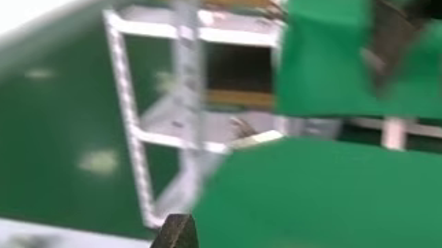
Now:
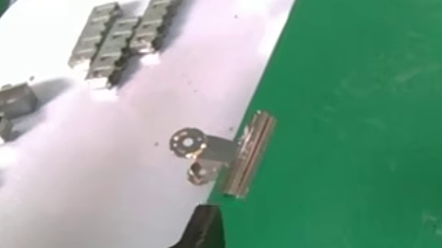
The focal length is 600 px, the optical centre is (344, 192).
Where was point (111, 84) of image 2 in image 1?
out of view
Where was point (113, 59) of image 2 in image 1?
out of view
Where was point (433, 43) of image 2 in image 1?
out of view
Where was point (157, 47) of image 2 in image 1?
out of view
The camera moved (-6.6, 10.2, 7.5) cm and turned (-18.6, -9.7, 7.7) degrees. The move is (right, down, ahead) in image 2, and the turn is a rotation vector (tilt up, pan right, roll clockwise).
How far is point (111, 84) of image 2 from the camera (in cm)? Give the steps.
Match in image 1: out of view, so can't triangulate
Depth ≈ 67.5 cm
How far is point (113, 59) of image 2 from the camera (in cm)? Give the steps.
Match in image 1: out of view, so can't triangulate
Depth ≈ 68.7 cm
